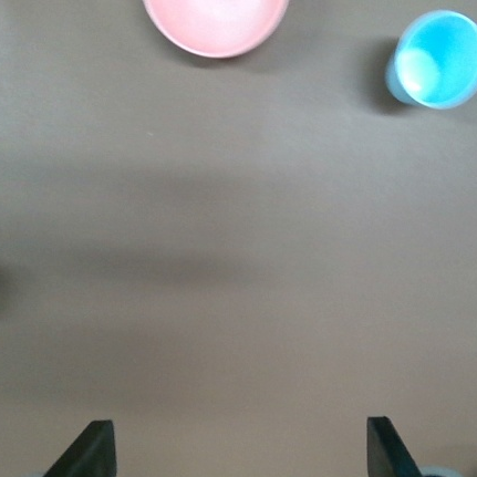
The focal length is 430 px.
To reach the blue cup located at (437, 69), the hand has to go right.
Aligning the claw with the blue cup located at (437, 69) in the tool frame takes 17.9 centimeters right and 22.6 centimeters up.
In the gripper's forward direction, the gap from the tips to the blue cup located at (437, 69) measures 28.6 centimeters.
